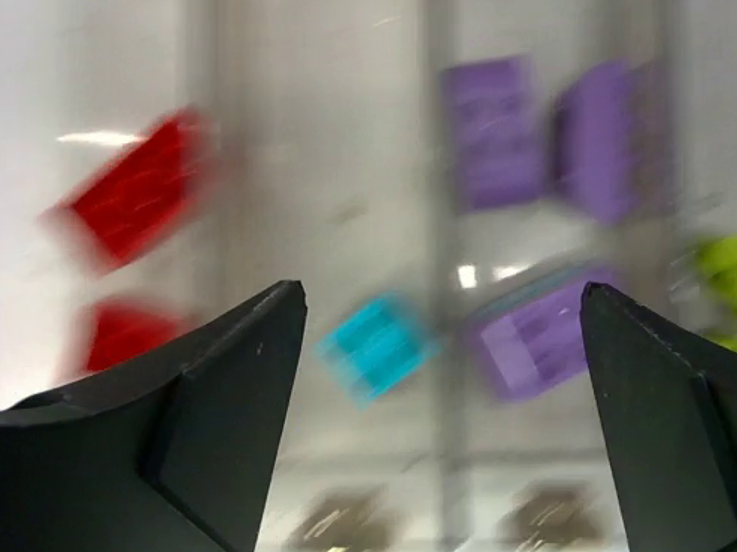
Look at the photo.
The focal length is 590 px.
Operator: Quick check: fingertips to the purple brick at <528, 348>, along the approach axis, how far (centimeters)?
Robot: 2.2cm.
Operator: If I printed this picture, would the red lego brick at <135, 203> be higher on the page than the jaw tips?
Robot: Yes.
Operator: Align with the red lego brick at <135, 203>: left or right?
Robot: Looks like left.
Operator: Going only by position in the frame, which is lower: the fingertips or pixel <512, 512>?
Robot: In the frame, pixel <512, 512> appears lower than the fingertips.
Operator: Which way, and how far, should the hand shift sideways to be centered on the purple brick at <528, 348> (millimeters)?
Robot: Should be 32mm right.
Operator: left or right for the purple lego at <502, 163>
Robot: From what I can see, right.
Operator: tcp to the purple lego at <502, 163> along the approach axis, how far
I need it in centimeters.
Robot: The purple lego at <502, 163> is 8.9cm ahead.
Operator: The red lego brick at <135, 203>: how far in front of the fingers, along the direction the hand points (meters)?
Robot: 0.070m more.
